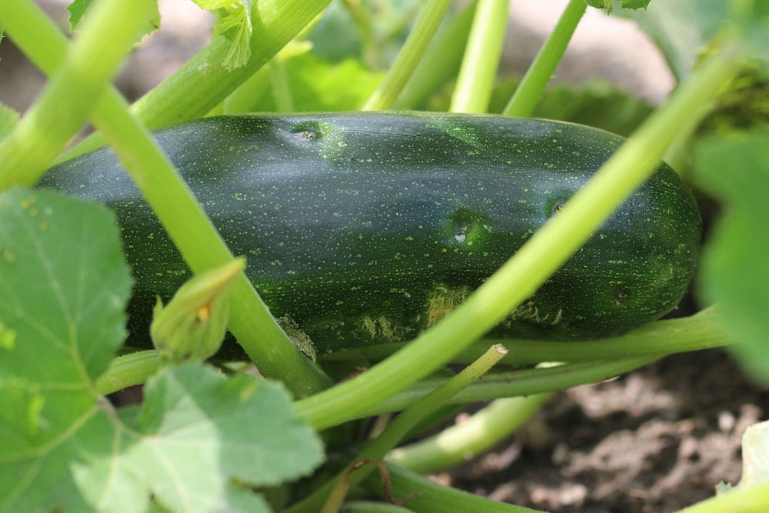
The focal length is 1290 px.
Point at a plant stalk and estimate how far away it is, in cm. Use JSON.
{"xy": [527, 258], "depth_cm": 46.3}
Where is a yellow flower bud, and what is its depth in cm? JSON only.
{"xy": [195, 315], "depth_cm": 49.3}
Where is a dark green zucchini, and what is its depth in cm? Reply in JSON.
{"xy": [401, 219], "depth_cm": 61.1}
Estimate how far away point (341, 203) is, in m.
0.609
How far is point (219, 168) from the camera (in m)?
0.614
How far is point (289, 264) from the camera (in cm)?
60.4
